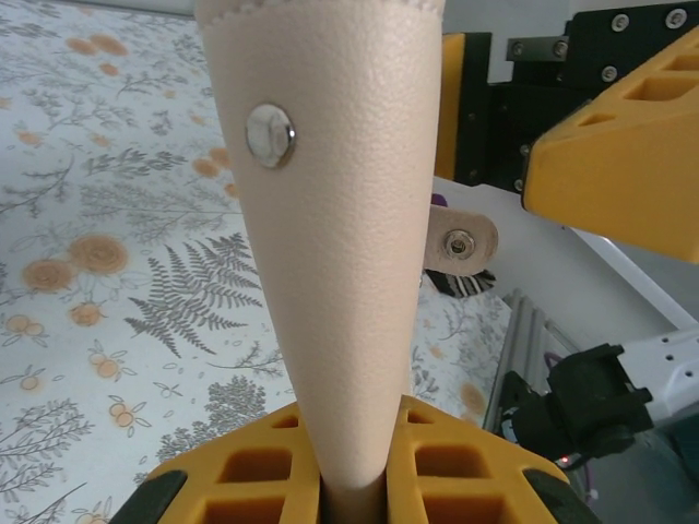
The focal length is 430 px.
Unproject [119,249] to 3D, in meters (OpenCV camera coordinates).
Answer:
(-0.184, -0.010, 0.350)

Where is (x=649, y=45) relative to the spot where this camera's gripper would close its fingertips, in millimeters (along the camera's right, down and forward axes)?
(92, -102, 38)

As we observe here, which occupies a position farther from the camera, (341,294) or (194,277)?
(194,277)

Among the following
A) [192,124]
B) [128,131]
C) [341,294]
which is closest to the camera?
[341,294]

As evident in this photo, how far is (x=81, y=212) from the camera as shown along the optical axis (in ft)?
1.152

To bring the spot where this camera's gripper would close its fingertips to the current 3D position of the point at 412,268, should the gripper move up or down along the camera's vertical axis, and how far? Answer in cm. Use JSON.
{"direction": "up", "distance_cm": 3.4}

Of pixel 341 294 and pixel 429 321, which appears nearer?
pixel 341 294

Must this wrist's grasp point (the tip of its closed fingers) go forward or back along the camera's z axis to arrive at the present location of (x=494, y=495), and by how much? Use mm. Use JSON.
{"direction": "back", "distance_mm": 36}

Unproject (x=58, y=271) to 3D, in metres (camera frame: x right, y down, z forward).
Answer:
(-0.208, 0.007, 0.309)

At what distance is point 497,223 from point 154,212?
54.6 centimetres

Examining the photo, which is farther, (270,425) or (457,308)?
(457,308)

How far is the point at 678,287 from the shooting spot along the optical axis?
685mm

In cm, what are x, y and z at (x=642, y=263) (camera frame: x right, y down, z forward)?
(48.1, 0.2, 68.8)

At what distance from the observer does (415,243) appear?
0.176 feet

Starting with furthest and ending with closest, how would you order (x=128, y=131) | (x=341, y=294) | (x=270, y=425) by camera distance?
(x=128, y=131)
(x=270, y=425)
(x=341, y=294)

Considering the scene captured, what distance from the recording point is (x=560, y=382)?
424 millimetres

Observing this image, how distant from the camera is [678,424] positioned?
0.734m

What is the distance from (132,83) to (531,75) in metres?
0.477

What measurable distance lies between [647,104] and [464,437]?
7.3cm

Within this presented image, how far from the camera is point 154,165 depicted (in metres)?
0.435

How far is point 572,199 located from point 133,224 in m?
0.367

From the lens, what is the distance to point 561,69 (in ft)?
0.544

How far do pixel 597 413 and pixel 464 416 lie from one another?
0.426 ft

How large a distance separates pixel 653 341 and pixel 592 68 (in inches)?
13.72

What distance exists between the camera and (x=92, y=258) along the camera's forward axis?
1.086 feet

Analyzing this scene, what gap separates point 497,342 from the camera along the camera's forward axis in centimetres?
60.8

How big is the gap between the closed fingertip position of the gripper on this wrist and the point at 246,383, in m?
0.265
